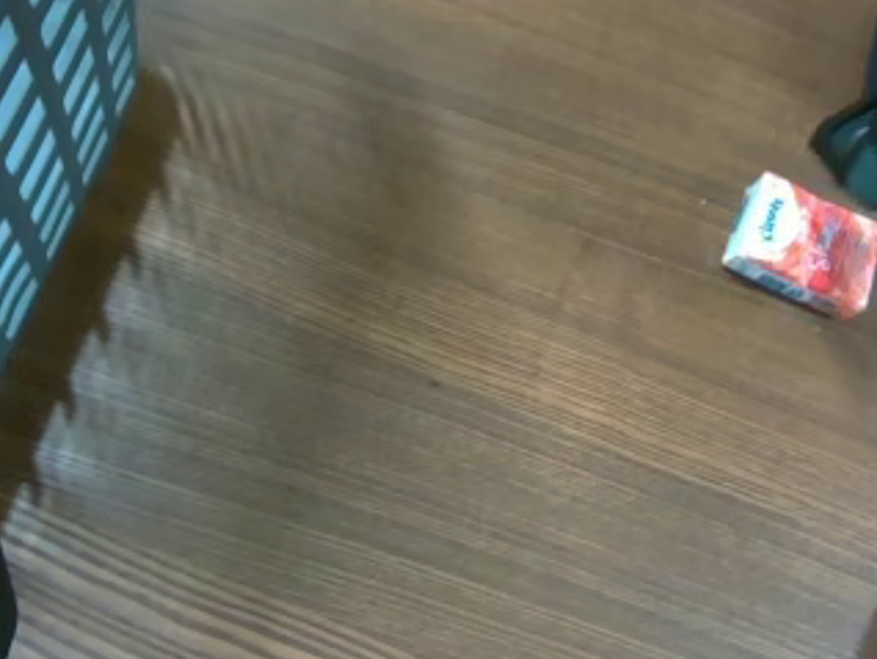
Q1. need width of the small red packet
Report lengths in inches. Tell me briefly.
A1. To grasp the small red packet, the gripper must open about 3.0 inches.

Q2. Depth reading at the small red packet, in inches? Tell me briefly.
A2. The estimated depth of the small red packet from the camera is 18.3 inches.

